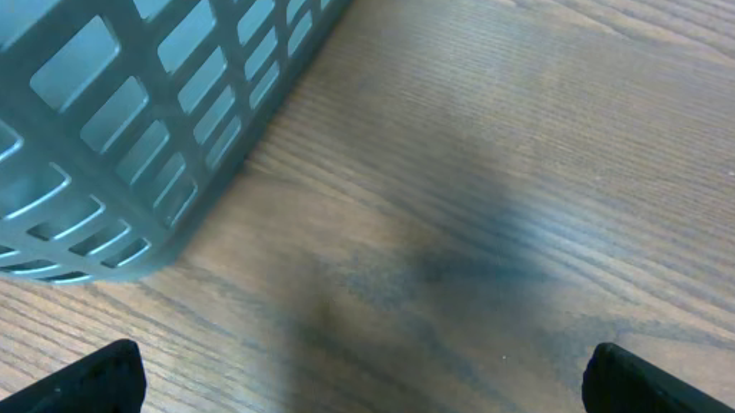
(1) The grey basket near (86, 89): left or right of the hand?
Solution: Left.
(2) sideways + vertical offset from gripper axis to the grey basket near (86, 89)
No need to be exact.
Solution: 0.07 m left, then 0.05 m up.
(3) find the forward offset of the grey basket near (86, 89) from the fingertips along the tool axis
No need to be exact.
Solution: 0.05 m.
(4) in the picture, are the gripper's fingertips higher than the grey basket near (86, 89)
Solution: No.
